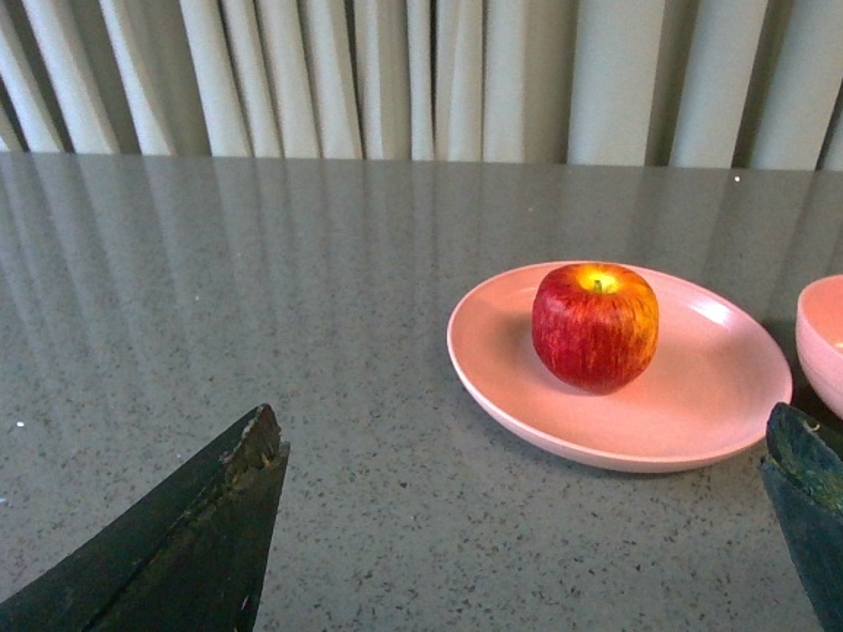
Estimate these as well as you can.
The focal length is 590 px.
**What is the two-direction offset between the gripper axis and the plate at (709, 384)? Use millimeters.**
Go 138mm right and 149mm down.

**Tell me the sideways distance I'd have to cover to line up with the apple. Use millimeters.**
62mm right or so.

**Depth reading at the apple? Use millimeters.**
Approximately 300mm.

